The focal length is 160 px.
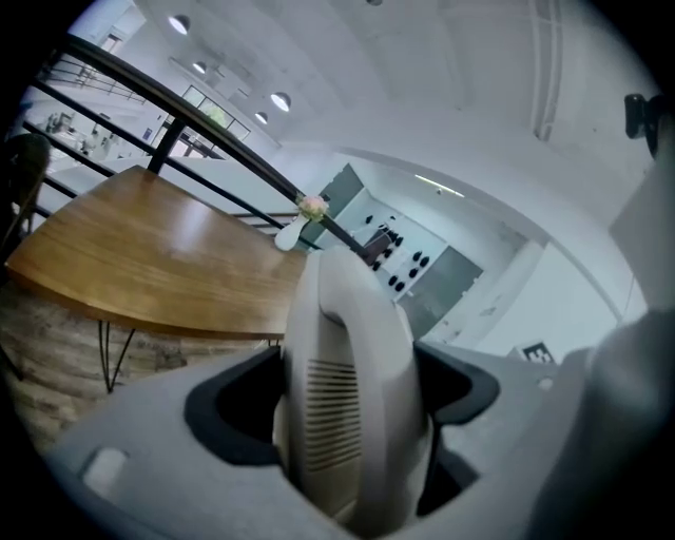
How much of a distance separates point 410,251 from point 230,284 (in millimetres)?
4246

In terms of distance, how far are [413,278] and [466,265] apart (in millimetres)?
1353

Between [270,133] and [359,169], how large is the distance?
3.418 metres

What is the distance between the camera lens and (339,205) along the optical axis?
4.522 metres

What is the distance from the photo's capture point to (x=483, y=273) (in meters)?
3.006

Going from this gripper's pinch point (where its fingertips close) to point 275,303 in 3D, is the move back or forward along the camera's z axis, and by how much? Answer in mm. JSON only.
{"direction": "forward", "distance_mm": 434}

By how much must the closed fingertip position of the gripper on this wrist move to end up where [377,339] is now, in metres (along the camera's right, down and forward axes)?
(0.010, -0.017, -0.031)

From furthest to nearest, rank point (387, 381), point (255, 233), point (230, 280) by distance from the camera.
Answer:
point (255, 233), point (230, 280), point (387, 381)

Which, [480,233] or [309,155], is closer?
[480,233]

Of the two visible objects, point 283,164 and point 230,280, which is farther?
point 283,164

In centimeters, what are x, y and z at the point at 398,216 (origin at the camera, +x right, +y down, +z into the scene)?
(163.0, -154.4, 435.0)

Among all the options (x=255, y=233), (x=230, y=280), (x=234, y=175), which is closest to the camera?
(x=230, y=280)

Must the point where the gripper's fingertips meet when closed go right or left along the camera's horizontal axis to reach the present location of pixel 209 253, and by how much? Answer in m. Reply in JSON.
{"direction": "left", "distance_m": 0.466}

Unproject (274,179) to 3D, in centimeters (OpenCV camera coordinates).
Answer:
(-41.8, -56.2, 87.1)

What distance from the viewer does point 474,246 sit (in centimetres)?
309.3

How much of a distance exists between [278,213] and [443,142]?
8.507 ft

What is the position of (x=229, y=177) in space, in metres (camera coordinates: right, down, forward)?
(-1.541, -1.265, 1.734)

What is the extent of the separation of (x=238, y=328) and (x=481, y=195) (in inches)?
90.07

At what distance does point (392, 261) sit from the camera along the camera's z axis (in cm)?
424.0

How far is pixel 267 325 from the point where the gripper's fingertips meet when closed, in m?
0.411

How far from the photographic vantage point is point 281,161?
444.4cm

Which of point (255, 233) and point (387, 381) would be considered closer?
point (387, 381)

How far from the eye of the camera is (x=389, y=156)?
2.050 m

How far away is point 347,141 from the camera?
2.598 metres

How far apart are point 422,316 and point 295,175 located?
492.9cm

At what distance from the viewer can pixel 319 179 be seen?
359.3cm

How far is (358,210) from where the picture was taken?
16.166 feet
